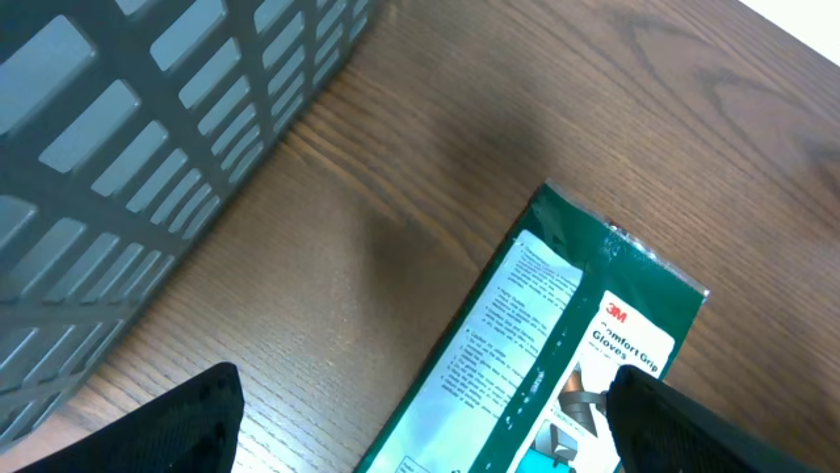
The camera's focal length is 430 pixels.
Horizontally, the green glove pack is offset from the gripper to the right.
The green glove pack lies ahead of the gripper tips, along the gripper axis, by 16.1 cm.
